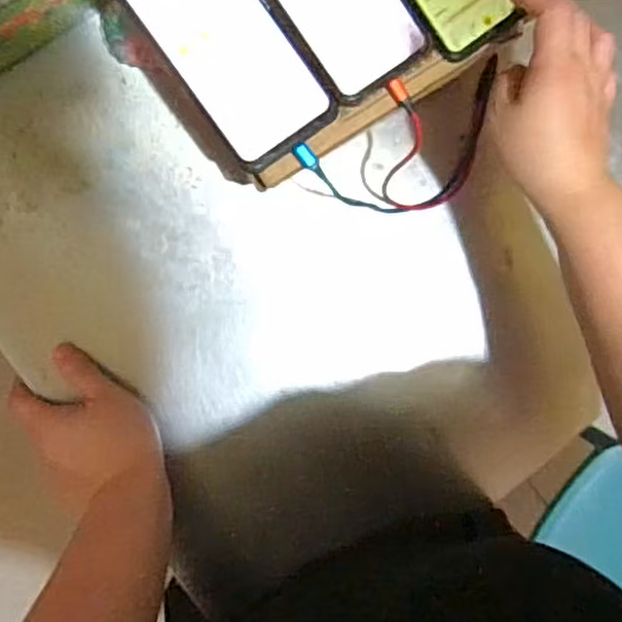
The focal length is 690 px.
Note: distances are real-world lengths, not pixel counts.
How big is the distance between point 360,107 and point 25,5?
219mm

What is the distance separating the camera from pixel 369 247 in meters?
0.54

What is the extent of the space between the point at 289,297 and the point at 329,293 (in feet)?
0.10

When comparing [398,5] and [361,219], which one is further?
[361,219]

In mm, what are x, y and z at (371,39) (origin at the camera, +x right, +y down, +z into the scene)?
(41, -182, 439)

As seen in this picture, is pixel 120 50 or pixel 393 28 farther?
pixel 120 50

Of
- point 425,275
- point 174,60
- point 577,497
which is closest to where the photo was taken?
point 174,60

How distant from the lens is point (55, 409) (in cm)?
52.0

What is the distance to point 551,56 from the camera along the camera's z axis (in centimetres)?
39.9

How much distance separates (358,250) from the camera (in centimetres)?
54.4

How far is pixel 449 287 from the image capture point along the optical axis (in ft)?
1.82

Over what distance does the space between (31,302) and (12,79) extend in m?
0.17

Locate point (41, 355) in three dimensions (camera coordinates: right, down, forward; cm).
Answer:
(-19.7, 2.9, 53.2)

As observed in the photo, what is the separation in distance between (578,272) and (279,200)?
23.5 cm

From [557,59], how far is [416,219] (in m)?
0.18

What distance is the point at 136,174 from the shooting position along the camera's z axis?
526mm

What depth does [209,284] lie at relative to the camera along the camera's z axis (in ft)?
1.76

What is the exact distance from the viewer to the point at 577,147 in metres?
0.40

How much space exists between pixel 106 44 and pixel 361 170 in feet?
0.70

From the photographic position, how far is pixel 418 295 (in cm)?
55.3

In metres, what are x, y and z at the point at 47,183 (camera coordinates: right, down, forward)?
(-0.195, -0.098, 0.521)

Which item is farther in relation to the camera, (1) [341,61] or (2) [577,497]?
(2) [577,497]

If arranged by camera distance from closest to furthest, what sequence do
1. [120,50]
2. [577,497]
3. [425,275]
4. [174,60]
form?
[174,60] < [120,50] < [425,275] < [577,497]
